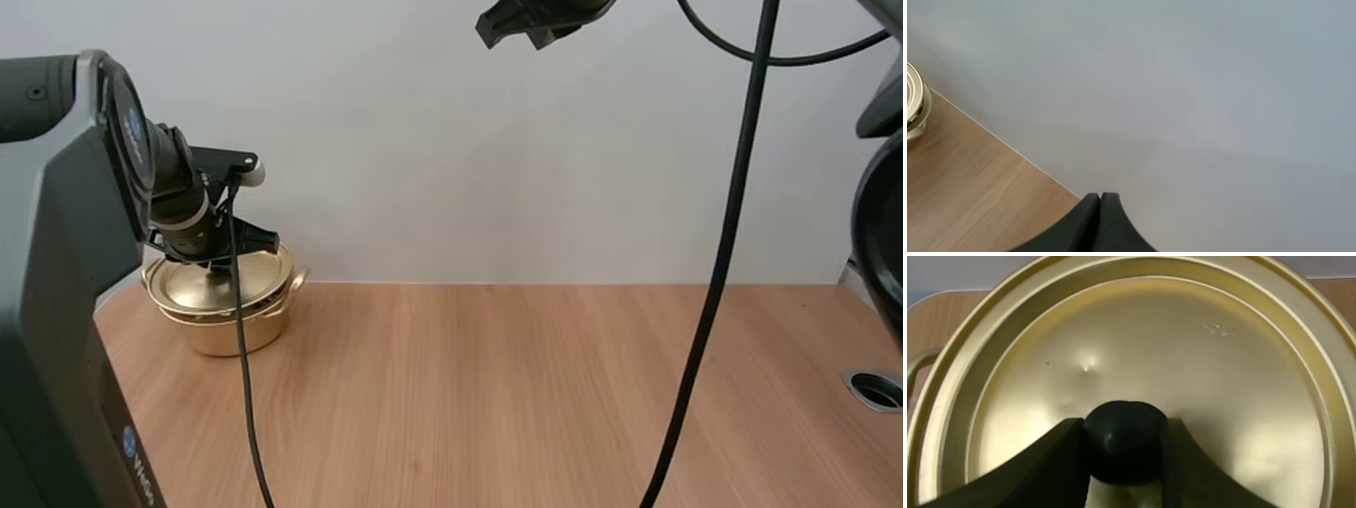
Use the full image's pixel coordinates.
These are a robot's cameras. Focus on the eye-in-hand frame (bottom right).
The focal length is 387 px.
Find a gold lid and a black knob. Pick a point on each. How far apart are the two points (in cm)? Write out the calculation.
Gold lid: pixel (1237, 357), depth ≈ 15.8 cm
Black knob: pixel (1124, 442), depth ≈ 11.6 cm
Difference across the image ≈ 4.8 cm
Depth difference = 15.8 - 11.6 = 4.2 cm
Straight-line distance = √(difference across the image² + depth difference²) = √(4.8² + 4.2²) = 6.4 cm
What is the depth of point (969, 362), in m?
0.165
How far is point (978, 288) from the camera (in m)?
0.279
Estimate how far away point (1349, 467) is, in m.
0.135
